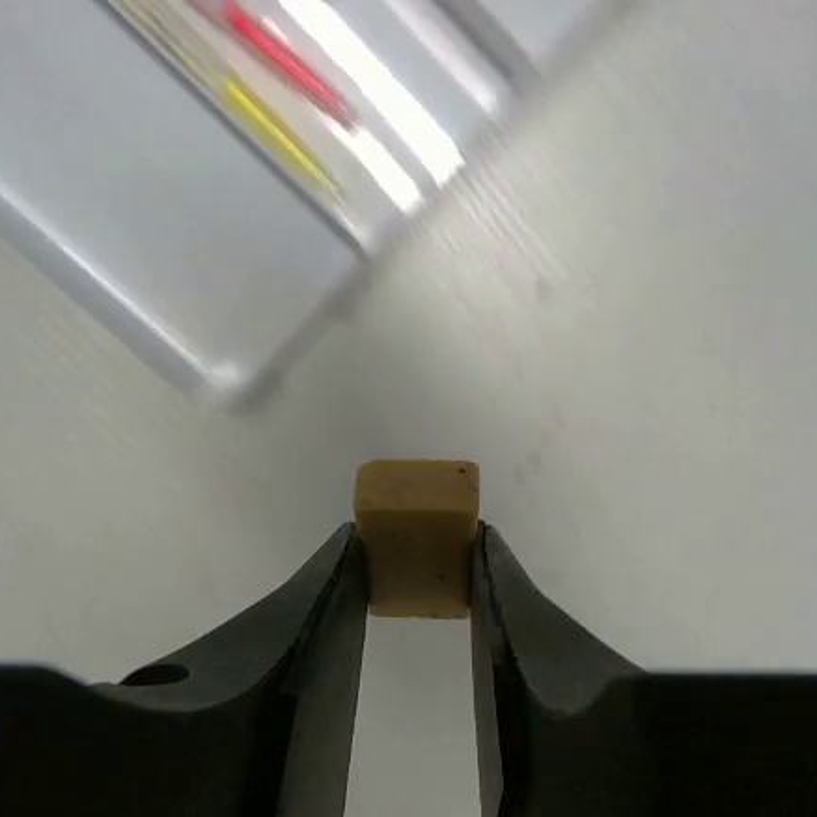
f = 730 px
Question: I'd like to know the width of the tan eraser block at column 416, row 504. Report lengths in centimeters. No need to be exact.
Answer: 2 centimeters

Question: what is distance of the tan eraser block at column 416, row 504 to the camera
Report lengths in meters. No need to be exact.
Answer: 0.13 meters

